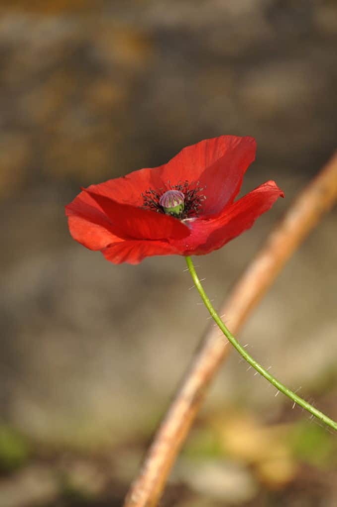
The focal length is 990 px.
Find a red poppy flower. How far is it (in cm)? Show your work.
Location: (172, 204)
Edges: (71, 234), (272, 181)
Span in the image = sqrt((272 - 71)**2 + (234 - 181)**2) = 208 px
Actual span ~ 6.4 cm
Distance = focal length * actual span / span in the image = 990 * 6.4 / 208 = 30.5 cm
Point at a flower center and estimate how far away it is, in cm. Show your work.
Location: (175, 199)
Edges: (142, 200), (205, 198)
Span in the image = sqrt((205 - 142)**2 + (200 - 198)**2) = 63 px
Actual span ~ 2.1 cm
Distance = focal length * actual span / span in the image = 990 * 2.1 / 63 = 33.0 cm
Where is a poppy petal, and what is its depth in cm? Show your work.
Location: (229, 222)
Edges: (180, 253), (279, 189)
Span in the image = sqrt((279 - 180)**2 + (253 - 189)**2) = 118 px
Actual span ~ 3.4 cm
Distance = focal length * actual span / span in the image = 990 * 3.4 / 118 = 28.5 cm
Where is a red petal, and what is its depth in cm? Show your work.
Location: (190, 172)
Edges: (89, 190), (253, 156)
Span in the image = sqrt((253 - 89)**2 + (190 - 156)**2) = 167 px
Actual span ~ 5.4 cm
Distance = focal length * actual span / span in the image = 990 * 5.4 / 167 = 32.0 cm
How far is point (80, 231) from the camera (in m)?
0.299
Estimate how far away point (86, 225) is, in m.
0.302
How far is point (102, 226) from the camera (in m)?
0.304
